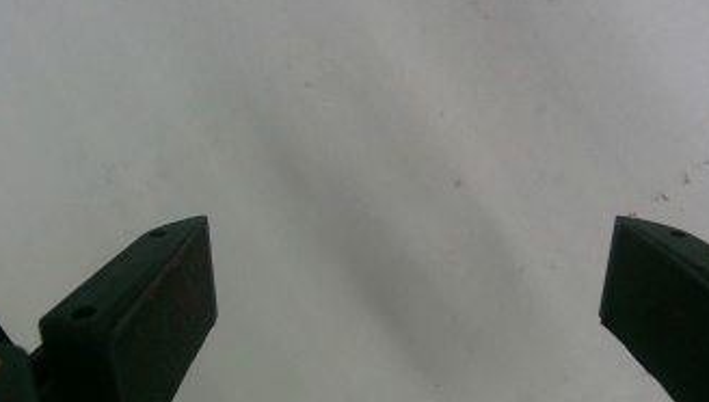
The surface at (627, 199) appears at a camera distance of 0.15 m.
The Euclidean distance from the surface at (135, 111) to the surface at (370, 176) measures 0.08 m.
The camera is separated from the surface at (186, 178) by 0.16 m.
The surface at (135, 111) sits 0.16 m from the camera.
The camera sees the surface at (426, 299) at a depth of 0.16 m.
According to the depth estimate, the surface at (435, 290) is 0.16 m from the camera.
